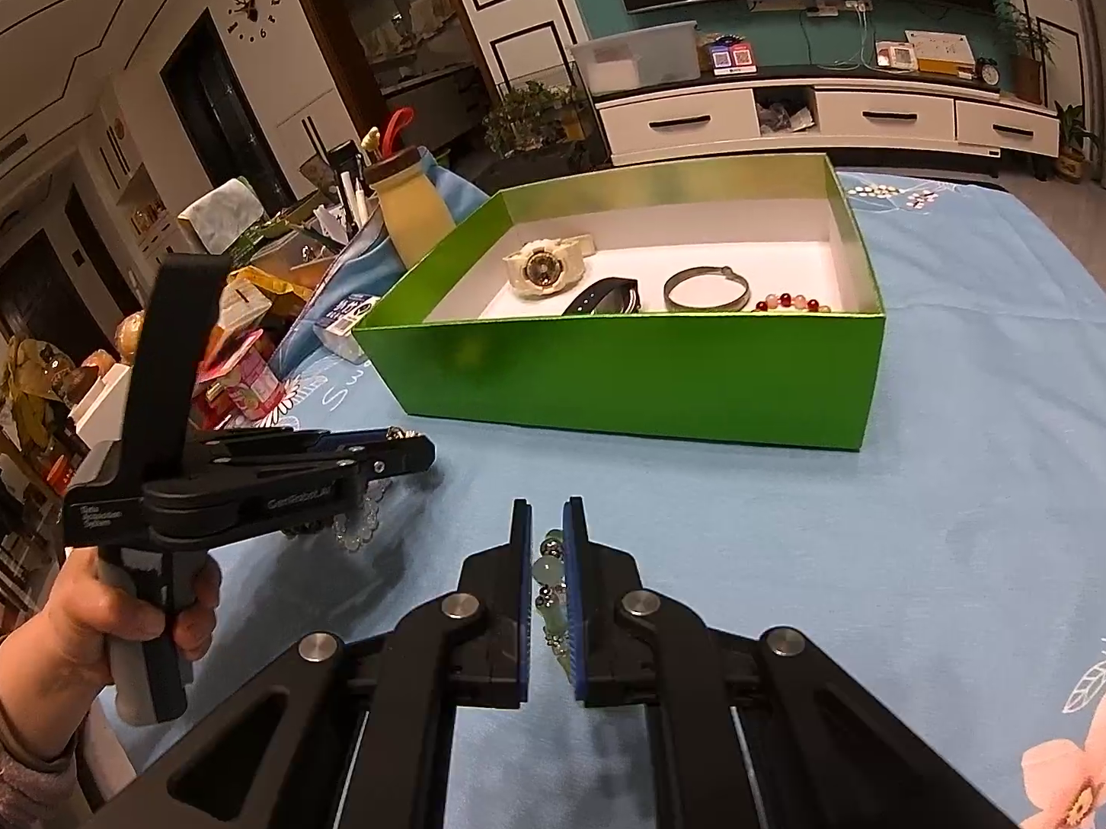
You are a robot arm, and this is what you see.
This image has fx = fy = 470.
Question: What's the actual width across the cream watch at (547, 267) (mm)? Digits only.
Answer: 42

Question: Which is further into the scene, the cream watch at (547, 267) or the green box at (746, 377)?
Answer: cream watch

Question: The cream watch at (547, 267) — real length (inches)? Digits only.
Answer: 2.4

